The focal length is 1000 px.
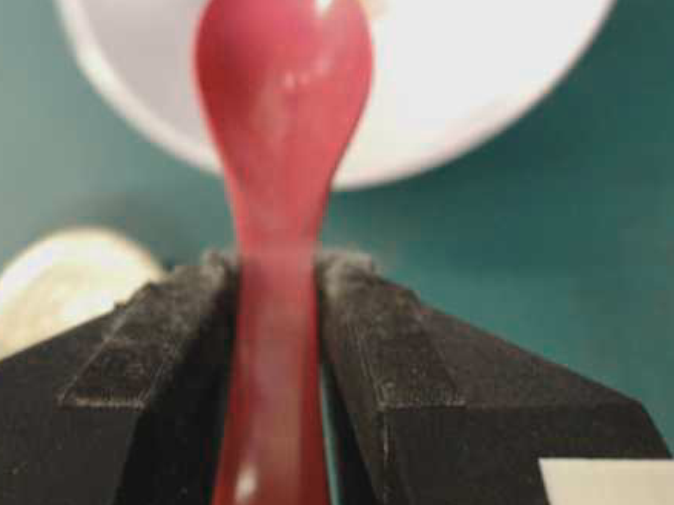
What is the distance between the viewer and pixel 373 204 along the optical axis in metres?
0.317

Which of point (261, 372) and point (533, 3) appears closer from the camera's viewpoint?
point (261, 372)

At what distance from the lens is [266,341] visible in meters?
0.156

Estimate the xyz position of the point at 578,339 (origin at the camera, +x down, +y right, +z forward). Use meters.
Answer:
(0.026, 0.072, 0.303)

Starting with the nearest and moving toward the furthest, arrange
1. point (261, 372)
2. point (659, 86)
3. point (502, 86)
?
point (261, 372), point (502, 86), point (659, 86)

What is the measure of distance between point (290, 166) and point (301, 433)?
0.047m

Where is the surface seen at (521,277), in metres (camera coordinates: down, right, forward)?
(0.007, 0.056, 0.309)

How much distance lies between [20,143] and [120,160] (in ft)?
0.120

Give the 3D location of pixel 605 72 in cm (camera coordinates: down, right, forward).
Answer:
(-5.7, 8.5, 32.0)

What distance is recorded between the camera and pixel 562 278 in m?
0.307

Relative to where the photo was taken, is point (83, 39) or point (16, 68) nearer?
point (83, 39)

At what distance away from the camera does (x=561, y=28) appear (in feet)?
0.882

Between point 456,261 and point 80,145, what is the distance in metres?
0.131

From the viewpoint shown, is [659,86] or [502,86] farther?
[659,86]

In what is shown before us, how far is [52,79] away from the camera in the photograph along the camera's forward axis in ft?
1.111

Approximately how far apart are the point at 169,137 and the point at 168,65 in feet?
0.119

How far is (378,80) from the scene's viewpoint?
0.313 meters

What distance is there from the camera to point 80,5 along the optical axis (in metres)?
0.275

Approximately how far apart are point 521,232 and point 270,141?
155mm

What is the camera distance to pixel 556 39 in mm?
266

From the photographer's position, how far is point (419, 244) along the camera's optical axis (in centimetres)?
31.4

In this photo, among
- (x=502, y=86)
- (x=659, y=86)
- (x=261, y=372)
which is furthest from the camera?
(x=659, y=86)

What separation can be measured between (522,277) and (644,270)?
36 millimetres
